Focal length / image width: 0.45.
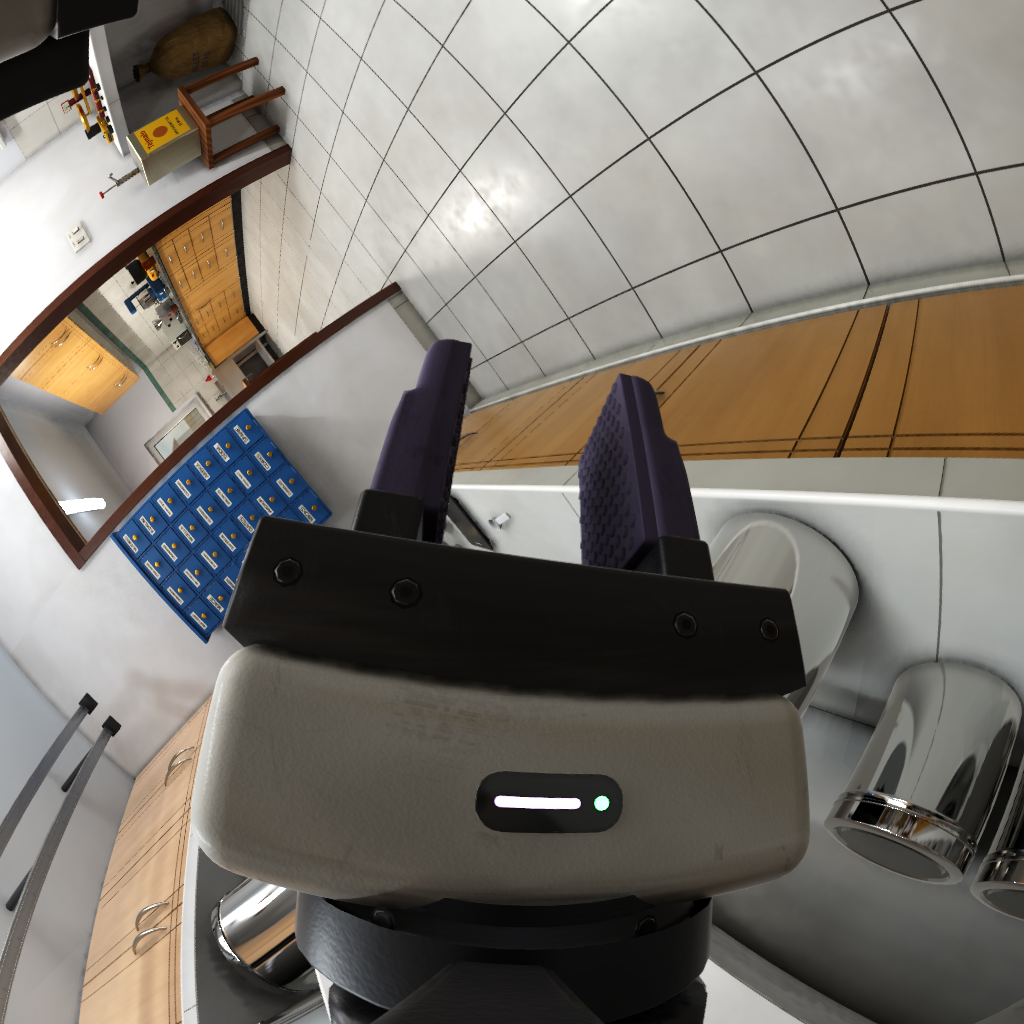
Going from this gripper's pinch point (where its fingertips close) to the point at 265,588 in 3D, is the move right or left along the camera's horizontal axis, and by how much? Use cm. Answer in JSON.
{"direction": "left", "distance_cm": 4.1}

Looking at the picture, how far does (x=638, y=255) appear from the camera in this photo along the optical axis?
3.702ft

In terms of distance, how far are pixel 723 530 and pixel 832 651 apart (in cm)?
19.2

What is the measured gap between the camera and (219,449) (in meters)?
1.658

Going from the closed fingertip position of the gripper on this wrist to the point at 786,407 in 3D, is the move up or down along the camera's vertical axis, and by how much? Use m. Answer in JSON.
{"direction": "up", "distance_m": 0.131}

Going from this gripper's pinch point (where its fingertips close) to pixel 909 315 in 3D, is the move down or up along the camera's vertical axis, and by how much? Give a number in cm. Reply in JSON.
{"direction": "up", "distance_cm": 31.9}

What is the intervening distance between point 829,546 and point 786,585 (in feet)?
0.251

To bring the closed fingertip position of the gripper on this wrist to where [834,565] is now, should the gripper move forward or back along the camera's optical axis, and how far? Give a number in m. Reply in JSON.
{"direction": "forward", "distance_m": 0.270}

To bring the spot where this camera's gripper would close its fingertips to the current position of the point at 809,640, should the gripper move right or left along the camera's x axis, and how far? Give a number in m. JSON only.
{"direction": "right", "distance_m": 0.280}

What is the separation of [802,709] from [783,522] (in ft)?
0.646

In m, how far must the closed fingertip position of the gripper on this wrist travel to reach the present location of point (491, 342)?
1.994

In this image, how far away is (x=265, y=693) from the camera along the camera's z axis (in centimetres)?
5.0

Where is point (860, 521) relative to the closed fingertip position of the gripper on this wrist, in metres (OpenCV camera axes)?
(0.337, 0.039, 0.237)

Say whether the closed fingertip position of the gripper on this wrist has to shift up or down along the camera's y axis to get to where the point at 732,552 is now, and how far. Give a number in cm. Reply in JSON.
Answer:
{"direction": "down", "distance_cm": 7.2}

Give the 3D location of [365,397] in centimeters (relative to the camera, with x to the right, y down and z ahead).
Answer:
(-71.6, -55.9, 213.5)

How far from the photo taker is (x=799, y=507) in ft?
1.382

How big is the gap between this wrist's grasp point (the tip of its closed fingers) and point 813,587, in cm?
40.5

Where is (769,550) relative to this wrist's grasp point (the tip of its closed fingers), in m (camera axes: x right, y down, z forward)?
(0.258, 0.069, 0.294)

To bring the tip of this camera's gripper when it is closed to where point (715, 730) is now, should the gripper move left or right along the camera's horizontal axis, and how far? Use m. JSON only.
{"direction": "right", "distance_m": 0.024}

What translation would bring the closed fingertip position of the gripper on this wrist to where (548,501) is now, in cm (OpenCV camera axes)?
(6.4, 0.9, 74.8)
